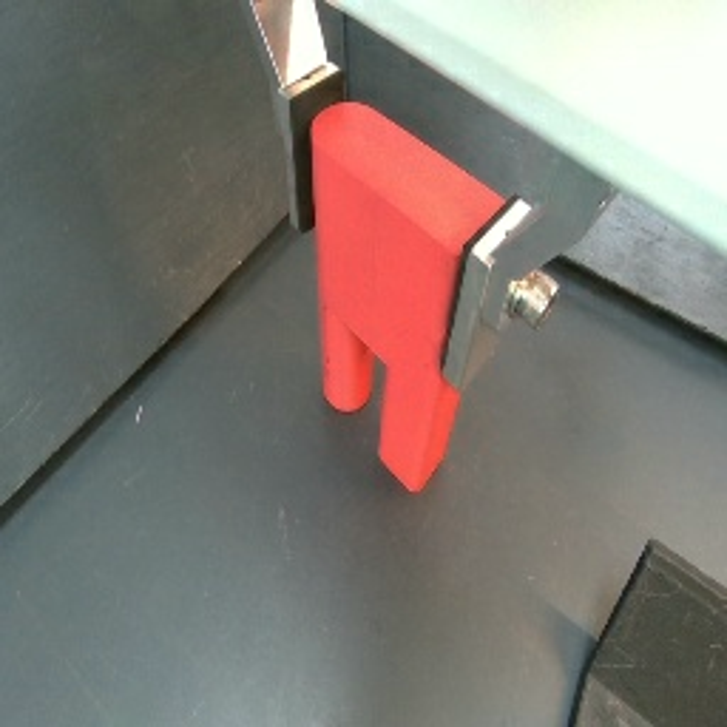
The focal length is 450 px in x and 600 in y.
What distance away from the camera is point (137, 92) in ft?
0.697

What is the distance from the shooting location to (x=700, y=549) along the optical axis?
0.587 feet

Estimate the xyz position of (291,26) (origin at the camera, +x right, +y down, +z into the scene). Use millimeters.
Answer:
(-20, -78, 135)

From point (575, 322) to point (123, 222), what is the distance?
230 mm

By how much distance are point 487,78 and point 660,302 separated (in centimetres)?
20.5

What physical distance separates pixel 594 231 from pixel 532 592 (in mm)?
151

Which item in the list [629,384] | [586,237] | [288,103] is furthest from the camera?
[586,237]

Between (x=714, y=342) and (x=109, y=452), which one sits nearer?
(x=109, y=452)

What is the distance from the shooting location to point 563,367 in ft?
0.730

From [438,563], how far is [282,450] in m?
0.076

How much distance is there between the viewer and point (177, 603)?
0.549ft

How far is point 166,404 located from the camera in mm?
210

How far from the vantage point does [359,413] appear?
8.22 inches

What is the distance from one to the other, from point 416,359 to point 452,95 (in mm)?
174

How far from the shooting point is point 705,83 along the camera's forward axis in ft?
0.184

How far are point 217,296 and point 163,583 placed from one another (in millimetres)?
117

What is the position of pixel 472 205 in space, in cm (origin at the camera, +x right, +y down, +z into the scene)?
(3.3, -3.4, 12.5)

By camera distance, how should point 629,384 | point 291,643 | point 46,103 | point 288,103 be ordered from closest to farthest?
point 288,103 → point 291,643 → point 46,103 → point 629,384

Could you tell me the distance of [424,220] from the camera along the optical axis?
0.122m

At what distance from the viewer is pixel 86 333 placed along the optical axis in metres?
0.196

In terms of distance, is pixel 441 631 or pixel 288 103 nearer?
pixel 288 103

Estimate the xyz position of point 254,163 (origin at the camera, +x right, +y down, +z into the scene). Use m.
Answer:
(-0.057, -0.086, 0.250)
